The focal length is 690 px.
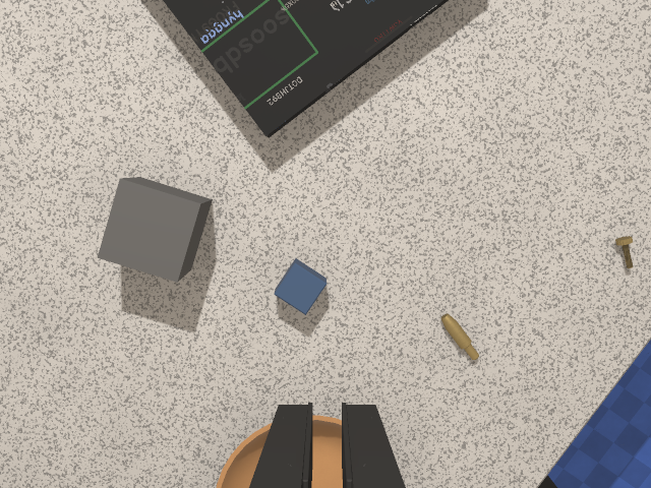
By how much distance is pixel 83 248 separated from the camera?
0.42 m

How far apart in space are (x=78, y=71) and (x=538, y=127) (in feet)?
0.92

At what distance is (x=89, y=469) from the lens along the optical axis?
43.9 cm

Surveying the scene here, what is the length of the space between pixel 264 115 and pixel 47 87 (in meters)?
0.14

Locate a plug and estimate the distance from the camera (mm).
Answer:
(459, 336), 426 mm

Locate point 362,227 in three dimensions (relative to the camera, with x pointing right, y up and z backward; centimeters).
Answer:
(2.3, 1.0, -42.5)

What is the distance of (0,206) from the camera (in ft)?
1.37

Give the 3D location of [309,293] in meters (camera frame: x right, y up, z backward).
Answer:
(-0.009, -0.029, -0.406)

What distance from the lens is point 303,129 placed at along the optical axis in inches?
16.43

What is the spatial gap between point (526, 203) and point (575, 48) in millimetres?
98

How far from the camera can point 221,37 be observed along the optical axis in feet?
1.26

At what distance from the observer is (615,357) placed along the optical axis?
439 mm

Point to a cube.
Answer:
(300,286)

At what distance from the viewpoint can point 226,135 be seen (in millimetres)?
417

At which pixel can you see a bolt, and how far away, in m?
[626, 249], 0.424 m

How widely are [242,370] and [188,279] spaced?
0.07 meters

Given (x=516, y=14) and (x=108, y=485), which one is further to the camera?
(x=108, y=485)

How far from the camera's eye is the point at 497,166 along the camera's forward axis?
0.42 m

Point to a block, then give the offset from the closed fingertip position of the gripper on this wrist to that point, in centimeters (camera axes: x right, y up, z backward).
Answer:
[154,228], offset (-9.4, 4.6, -23.8)
